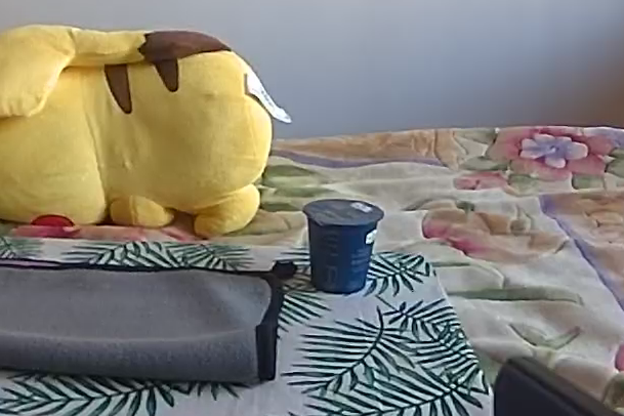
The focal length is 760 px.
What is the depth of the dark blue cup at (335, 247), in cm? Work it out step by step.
Physical span ≈ 5.2 cm
Endpoints: (308, 247), (372, 247)
Apparent span = 372 - 308 = 64 px
Distance from the camera = focal length · physical span / apparent span = 760 · 5.2 / 64 = 61.8 cm
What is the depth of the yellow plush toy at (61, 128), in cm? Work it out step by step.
Physical span ≈ 21.8 cm
Endpoints: (60, 221), (64, 26)
Apparent span = √((64 - 60)² + (221 - 26)²) = 195 px
Distance from the camera = focal length · physical span / apparent span = 760 · 21.8 / 195 = 85.0 cm
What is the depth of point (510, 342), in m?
0.572
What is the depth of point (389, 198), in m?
0.915
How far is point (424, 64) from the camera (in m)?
1.773
